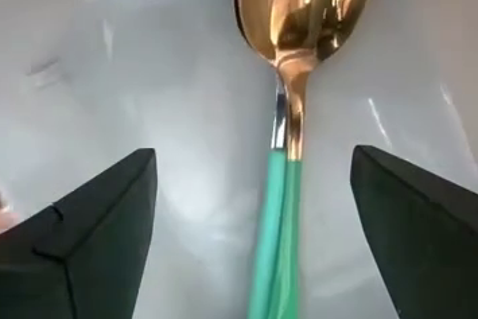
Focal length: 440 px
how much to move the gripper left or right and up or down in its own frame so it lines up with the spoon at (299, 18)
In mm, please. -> Right: 11 mm, up: 33 mm
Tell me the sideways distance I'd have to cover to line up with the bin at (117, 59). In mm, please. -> Left: 49 mm
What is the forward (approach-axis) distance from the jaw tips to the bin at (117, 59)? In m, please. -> About 0.058 m
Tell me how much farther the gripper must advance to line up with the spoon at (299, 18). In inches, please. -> About 1.1 in
